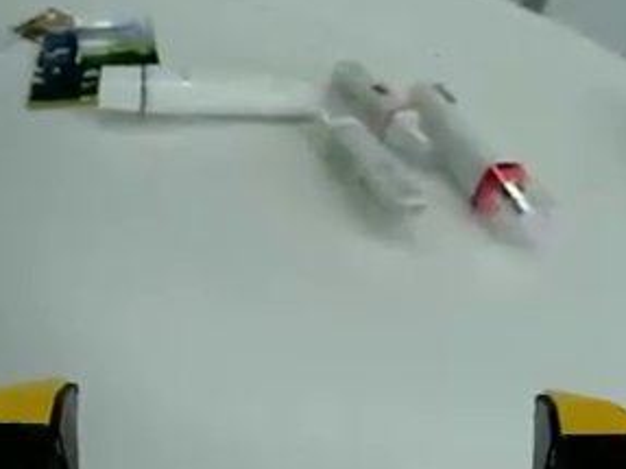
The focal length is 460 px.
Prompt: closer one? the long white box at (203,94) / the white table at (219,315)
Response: the white table

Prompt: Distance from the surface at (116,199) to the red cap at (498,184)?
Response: 258mm

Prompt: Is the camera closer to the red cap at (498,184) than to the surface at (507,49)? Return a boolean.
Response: true

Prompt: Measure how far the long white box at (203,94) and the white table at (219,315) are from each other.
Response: 179mm

